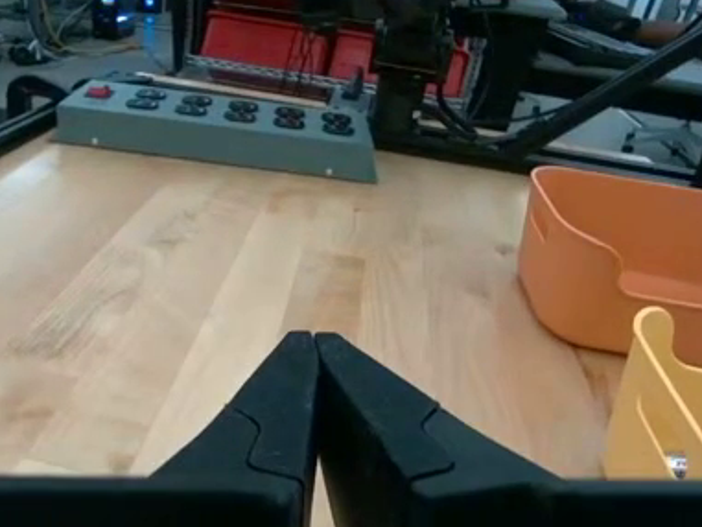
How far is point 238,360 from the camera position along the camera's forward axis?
1.127 ft

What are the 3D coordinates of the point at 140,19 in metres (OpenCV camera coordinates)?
(-1.947, -2.269, 5.284)

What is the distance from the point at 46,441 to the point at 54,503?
0.271 metres

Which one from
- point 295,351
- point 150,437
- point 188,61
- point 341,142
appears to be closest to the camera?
point 295,351

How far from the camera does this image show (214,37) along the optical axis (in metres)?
2.771

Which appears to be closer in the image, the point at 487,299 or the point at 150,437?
the point at 150,437

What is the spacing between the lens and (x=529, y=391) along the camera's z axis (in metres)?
0.374

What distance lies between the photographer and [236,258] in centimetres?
44.7

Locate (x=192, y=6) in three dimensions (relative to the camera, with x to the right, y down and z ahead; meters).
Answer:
(-0.749, -1.215, 2.723)

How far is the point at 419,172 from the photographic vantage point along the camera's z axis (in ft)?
2.283

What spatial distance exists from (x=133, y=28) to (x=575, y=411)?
18.857 ft

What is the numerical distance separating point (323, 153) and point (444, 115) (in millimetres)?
223

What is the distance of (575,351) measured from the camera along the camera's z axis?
0.423 m

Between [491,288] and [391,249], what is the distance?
8.5cm

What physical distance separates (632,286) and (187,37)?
276.8 cm

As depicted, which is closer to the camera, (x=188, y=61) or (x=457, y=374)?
(x=457, y=374)

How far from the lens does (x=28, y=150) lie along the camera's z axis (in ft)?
1.837

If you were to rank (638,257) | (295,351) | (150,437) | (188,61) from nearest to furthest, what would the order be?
1. (295,351)
2. (150,437)
3. (638,257)
4. (188,61)

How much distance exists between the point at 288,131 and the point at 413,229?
171mm

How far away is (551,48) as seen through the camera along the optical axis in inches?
47.25

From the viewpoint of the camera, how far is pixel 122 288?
1.263ft

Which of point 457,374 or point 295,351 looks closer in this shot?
point 295,351

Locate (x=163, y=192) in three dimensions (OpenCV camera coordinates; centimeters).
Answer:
(-17.2, -6.5, 52.8)
